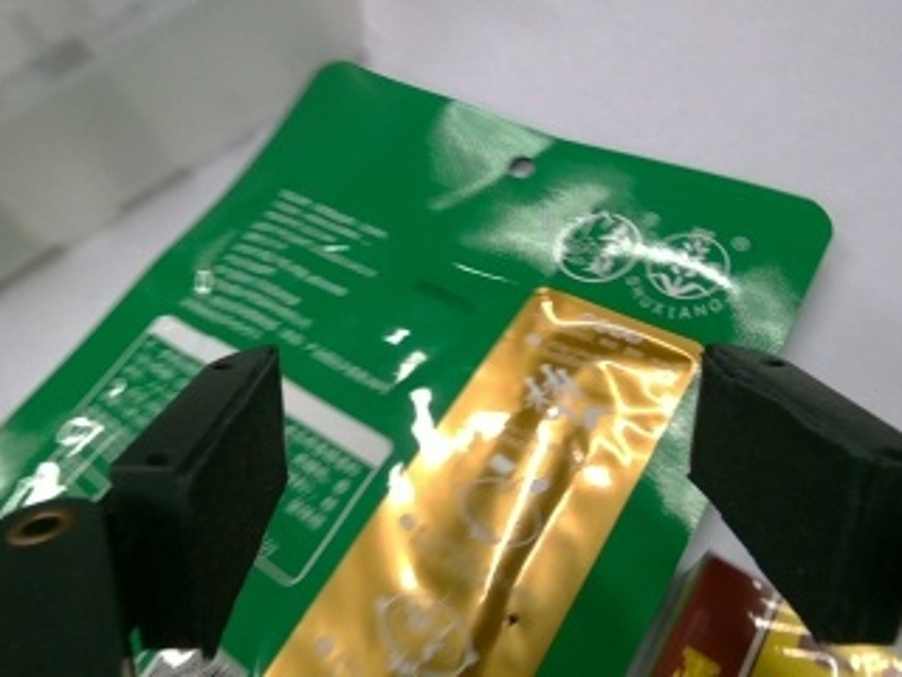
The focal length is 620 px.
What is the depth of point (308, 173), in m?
0.19
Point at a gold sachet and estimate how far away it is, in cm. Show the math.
Location: (503, 495)
Edges: (401, 466), (590, 568)
Apparent span = sqrt((590 - 401)**2 + (568 - 466)**2) = 215 px
True span ~ 4.4 cm
Distance = focal length * true span / apparent span = 620 * 4.4 / 215 = 12.7 cm
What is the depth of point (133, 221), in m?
0.21
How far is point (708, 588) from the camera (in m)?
0.10
